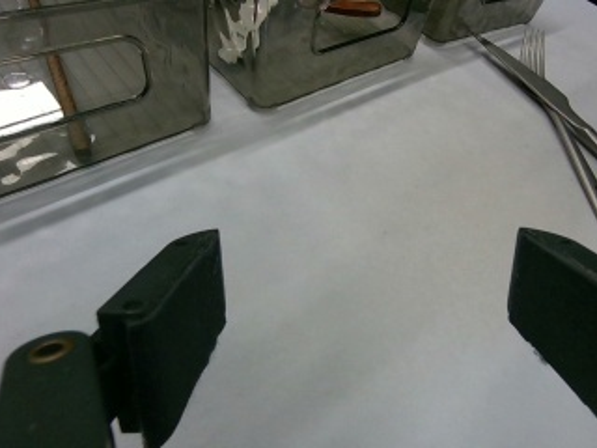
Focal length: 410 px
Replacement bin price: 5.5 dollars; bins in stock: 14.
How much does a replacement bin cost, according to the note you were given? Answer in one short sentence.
A replacement bin costs 5.5 dollars.
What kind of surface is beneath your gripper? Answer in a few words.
A plain, pale white surface
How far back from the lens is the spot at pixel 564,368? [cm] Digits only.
7.8
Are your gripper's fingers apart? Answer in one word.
Yes
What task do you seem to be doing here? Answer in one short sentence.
I seem to be sorting cutlery into bins.
